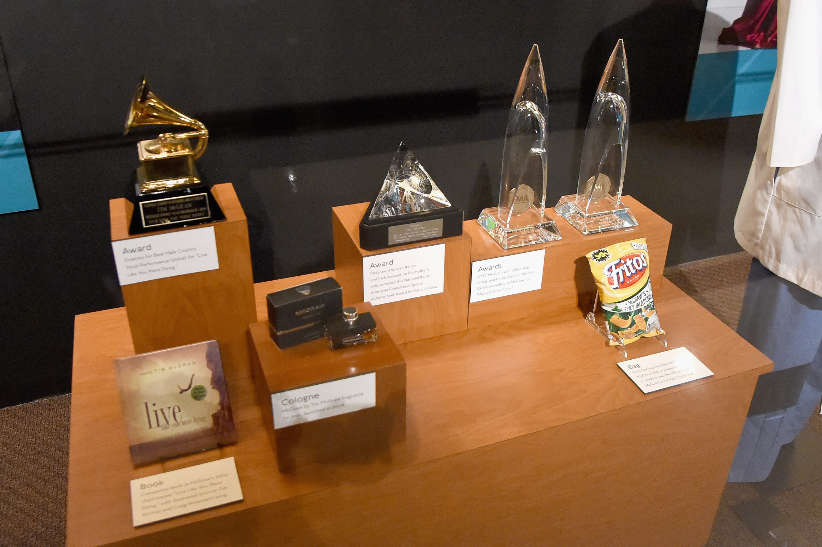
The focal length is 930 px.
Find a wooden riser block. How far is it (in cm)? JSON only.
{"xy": [565, 266], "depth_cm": 166.2}
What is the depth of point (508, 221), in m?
1.622
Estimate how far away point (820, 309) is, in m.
1.832
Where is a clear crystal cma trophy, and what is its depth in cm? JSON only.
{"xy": [524, 166], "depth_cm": 160.3}
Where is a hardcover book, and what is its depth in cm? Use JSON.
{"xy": [175, 402], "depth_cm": 132.8}
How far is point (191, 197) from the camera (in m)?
1.363
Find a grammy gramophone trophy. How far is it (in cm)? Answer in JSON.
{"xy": [168, 170], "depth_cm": 140.2}
